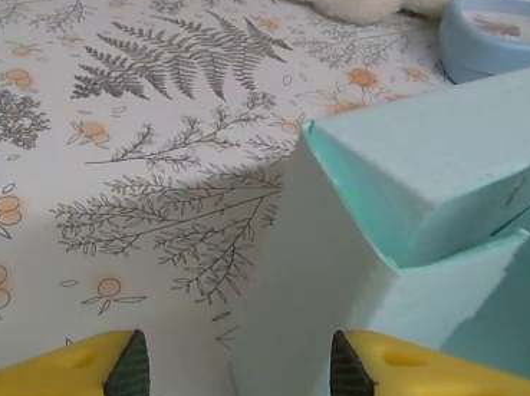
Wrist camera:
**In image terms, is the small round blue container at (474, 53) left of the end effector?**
Nope

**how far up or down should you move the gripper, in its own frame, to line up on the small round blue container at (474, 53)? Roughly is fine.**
Move the gripper 3 cm down.

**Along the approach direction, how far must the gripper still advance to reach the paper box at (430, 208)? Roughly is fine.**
2 cm along the approach axis.

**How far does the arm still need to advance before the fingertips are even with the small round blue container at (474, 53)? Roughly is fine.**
Roughly 28 cm.

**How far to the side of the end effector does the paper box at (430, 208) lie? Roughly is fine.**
Close to 4 cm to the right.

